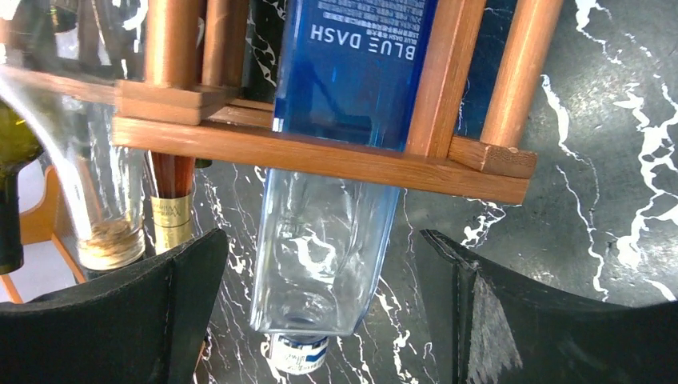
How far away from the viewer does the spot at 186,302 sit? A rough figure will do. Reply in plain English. Roughly 0.11 m.
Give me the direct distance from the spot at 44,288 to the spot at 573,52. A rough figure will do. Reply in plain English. Somewhere around 0.99 m.
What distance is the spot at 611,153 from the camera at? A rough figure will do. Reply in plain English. About 0.22 m.
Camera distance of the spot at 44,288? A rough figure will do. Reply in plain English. That's 0.74 m.
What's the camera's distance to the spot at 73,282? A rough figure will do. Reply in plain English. That's 0.78 m.
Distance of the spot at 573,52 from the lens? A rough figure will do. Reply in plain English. It's about 0.23 m away.
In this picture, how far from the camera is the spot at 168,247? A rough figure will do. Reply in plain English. I'd estimate 0.28 m.
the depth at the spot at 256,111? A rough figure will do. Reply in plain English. I'd estimate 0.19 m.
